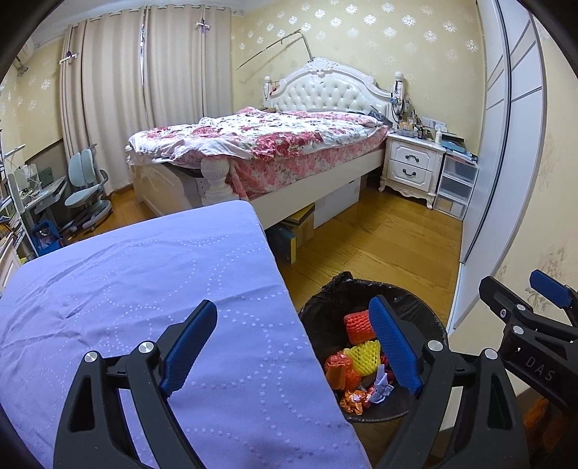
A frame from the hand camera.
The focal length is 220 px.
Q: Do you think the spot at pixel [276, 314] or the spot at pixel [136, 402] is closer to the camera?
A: spot at pixel [136, 402]
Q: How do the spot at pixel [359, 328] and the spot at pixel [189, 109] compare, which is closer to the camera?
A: spot at pixel [359, 328]
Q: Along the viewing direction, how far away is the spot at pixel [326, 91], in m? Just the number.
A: 2.04
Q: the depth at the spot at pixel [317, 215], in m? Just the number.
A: 1.34
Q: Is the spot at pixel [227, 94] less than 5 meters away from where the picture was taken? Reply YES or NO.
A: YES
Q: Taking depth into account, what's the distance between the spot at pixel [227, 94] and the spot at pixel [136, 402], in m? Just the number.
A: 3.59
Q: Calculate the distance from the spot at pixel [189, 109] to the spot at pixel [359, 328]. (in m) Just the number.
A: 3.18
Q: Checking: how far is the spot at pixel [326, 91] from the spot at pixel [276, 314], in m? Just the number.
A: 2.58
